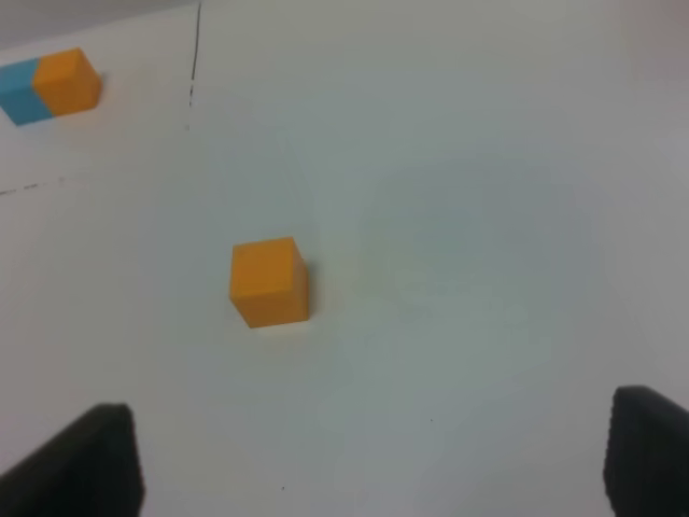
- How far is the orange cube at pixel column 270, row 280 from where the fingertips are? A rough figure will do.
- 9 in away.
